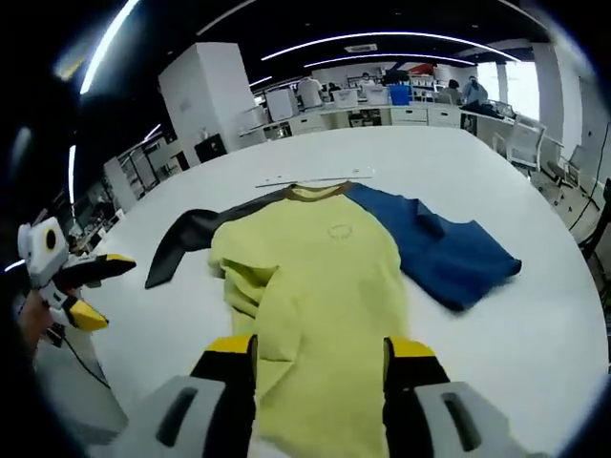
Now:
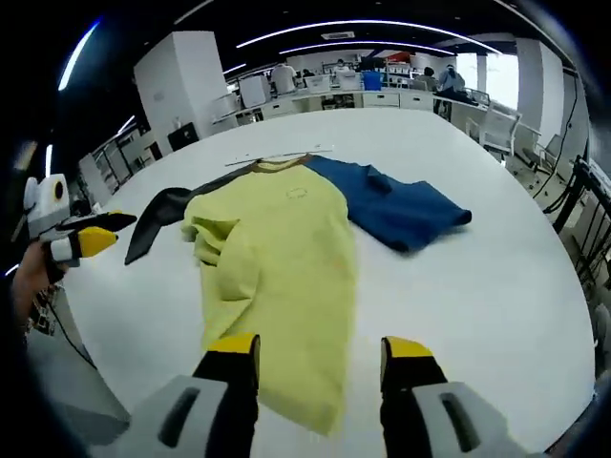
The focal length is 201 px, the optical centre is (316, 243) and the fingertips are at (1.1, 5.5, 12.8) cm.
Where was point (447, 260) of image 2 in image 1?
[498, 318]
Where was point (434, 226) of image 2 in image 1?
[488, 279]
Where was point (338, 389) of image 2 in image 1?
[379, 451]
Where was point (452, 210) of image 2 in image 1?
[504, 260]
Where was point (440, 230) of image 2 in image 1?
[493, 282]
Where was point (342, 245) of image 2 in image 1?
[393, 301]
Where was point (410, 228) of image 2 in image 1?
[463, 281]
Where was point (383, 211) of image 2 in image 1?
[438, 261]
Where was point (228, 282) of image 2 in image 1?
[268, 341]
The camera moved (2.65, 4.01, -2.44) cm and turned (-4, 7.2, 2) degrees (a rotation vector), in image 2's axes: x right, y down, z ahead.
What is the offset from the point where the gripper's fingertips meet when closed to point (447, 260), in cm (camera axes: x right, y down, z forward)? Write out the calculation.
In image 1: (498, 318)
Lens distortion: too large to triangulate
Depth by eye ≈ 17.9 cm
Right of the camera ≈ 13.7 cm
Down from the camera ≈ 1.8 cm
Offset = (right, down, depth) - fingertips = (13.7, 1.8, 17.9) - (1.1, 5.5, 12.8) = (12.6, -3.7, 5.1) cm
Between the fingers? no
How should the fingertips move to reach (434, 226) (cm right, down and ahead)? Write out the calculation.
In image 1: (488, 279)
Lens distortion: too large to triangulate
Depth by eye ≈ 19.9 cm
Right of the camera ≈ 13.3 cm
Down from the camera ≈ -2.0 cm
Offset = (right, down, depth) - fingertips = (13.3, -2.0, 19.9) - (1.1, 5.5, 12.8) = (12.2, -7.5, 7.1) cm
Between the fingers? no
